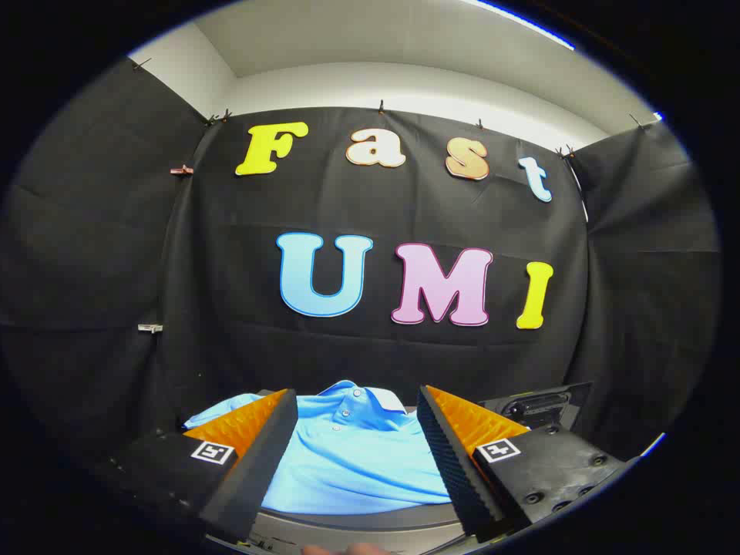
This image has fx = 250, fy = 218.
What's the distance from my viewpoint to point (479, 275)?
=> 35.4 in
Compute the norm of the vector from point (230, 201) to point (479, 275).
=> 39.1 in
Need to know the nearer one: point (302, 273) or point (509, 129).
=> point (302, 273)
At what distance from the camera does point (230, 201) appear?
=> 31.6 in
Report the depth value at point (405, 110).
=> 37.4 in
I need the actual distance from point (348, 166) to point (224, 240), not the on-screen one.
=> 21.9 in
